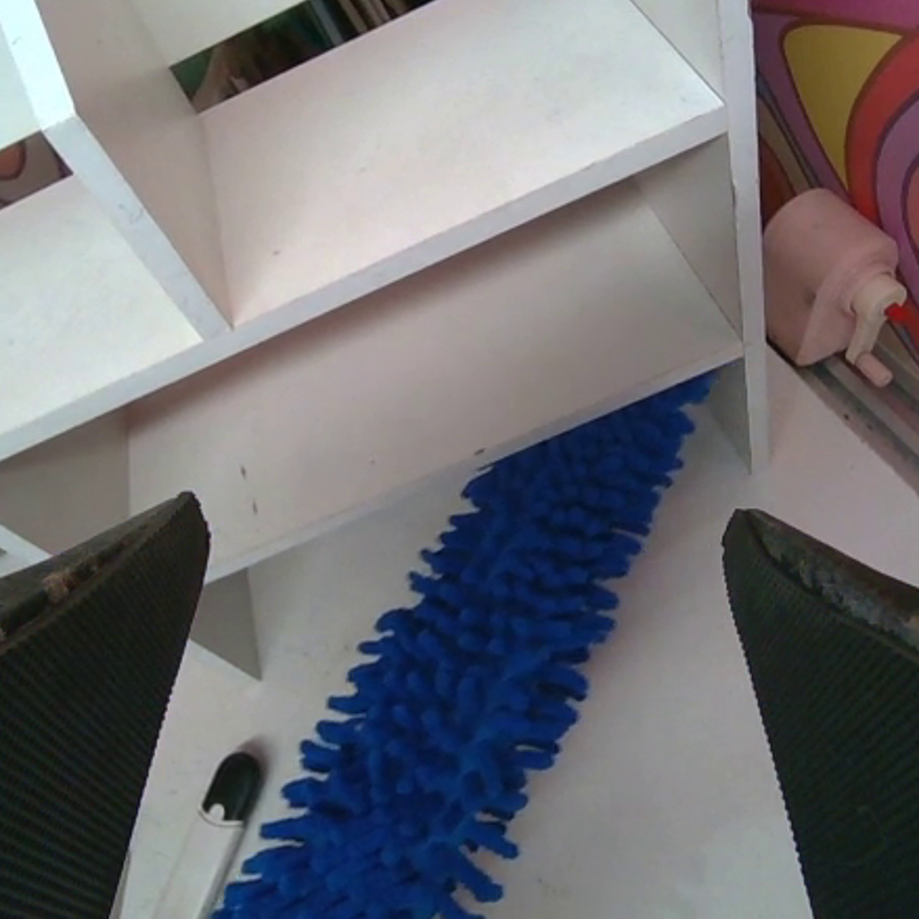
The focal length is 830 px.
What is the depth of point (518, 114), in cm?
30.3
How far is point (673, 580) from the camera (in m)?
0.448
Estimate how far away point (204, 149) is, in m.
0.351
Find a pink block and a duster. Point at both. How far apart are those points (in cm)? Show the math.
Pink block: at (830, 289), depth: about 45.6 cm
Duster: at (476, 670), depth: about 34.0 cm
Difference across the image: about 26.3 cm
Depth difference = 45.6 - 34.0 = 11.6 cm
Total distance = sqrt(difference across the image^2 + depth difference^2) = sqrt(26.3^2 + 11.6^2) = 28.7 cm
